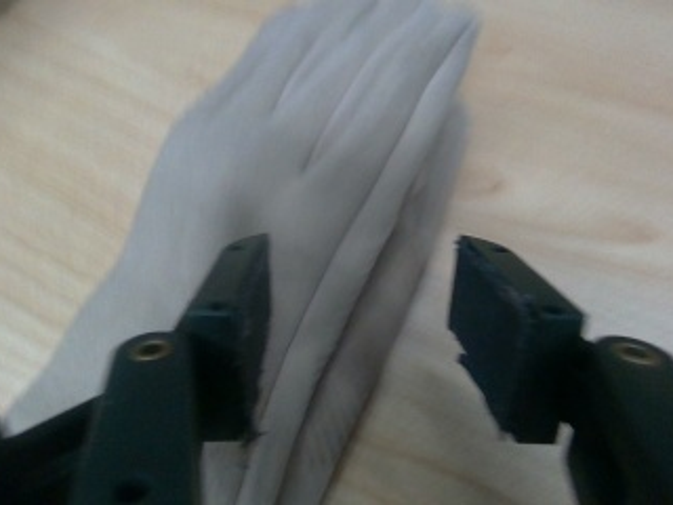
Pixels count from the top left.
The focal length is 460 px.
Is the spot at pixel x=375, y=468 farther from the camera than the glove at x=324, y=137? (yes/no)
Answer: no
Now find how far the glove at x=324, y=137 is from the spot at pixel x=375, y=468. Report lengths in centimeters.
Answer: roughly 11.1 centimeters
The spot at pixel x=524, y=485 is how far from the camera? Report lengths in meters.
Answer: The camera is 0.124 meters from the spot at pixel x=524, y=485.
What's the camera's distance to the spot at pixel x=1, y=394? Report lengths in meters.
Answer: 0.142 meters from the camera.
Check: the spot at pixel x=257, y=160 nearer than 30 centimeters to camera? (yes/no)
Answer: yes
